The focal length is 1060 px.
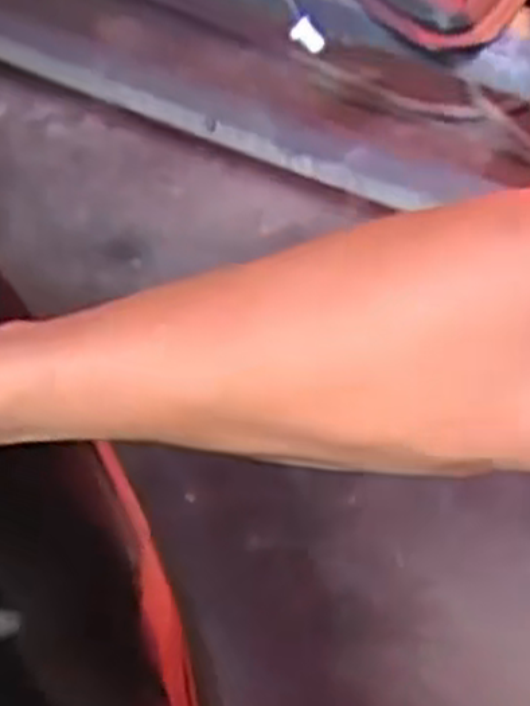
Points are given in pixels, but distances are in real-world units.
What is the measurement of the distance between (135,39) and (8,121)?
0.614 feet

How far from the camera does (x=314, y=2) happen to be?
28.96 inches

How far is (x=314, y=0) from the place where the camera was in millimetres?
735

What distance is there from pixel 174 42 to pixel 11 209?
11.59 inches

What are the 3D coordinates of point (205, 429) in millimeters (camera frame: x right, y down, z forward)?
(-21, 28, 380)

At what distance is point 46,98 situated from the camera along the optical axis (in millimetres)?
1250

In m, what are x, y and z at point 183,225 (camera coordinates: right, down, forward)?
(-0.081, -0.127, 1.113)

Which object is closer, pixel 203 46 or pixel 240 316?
pixel 240 316

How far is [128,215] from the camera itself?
3.712 ft

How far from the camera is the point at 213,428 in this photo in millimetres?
377

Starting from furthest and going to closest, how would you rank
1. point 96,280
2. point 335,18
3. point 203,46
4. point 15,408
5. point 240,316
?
point 203,46
point 96,280
point 335,18
point 15,408
point 240,316

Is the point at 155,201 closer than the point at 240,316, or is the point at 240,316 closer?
the point at 240,316

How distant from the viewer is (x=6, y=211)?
3.912 feet

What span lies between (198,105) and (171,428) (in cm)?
68.8

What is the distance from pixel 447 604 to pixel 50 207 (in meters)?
0.64

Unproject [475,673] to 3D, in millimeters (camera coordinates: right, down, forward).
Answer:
(160, 244, 780)

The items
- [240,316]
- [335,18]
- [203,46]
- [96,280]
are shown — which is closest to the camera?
[240,316]

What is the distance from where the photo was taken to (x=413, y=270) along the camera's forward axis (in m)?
0.33

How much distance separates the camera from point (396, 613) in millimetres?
799

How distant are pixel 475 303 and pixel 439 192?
0.65 m

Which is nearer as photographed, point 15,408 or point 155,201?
point 15,408

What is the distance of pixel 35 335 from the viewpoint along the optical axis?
0.41m

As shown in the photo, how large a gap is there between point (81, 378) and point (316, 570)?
45.9 cm
